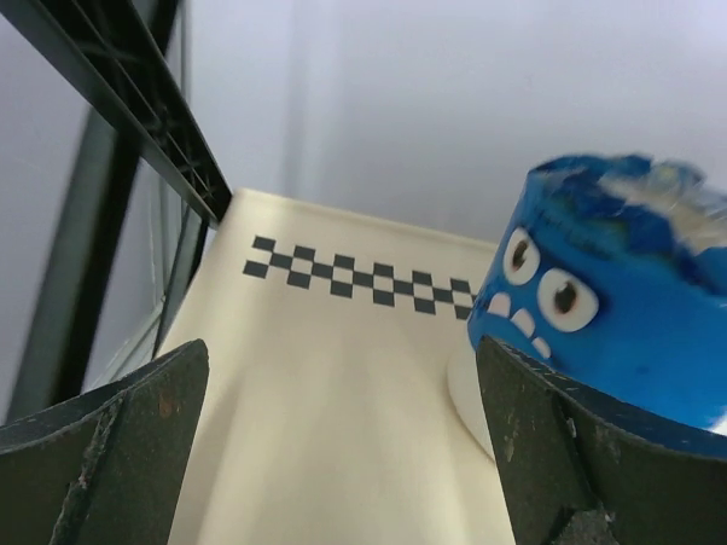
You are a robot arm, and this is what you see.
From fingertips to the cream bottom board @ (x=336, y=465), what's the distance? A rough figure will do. 6 centimeters
